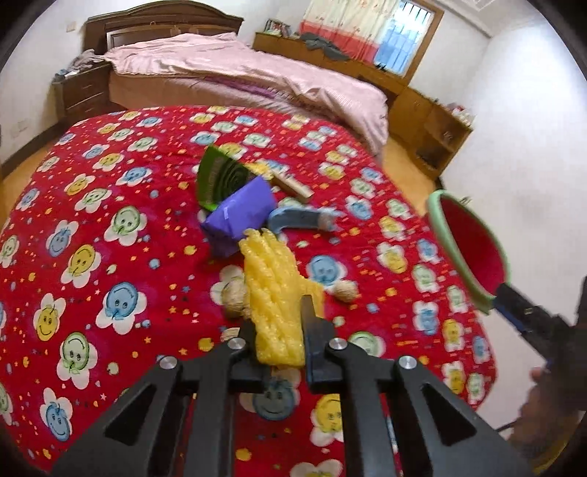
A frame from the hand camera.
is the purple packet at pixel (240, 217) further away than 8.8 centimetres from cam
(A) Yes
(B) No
A
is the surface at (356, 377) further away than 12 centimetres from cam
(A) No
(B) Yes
A
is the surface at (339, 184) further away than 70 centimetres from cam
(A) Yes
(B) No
B
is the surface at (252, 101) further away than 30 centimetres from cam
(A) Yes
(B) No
A
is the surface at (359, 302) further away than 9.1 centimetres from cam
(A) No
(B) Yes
B
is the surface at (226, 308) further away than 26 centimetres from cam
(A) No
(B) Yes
A
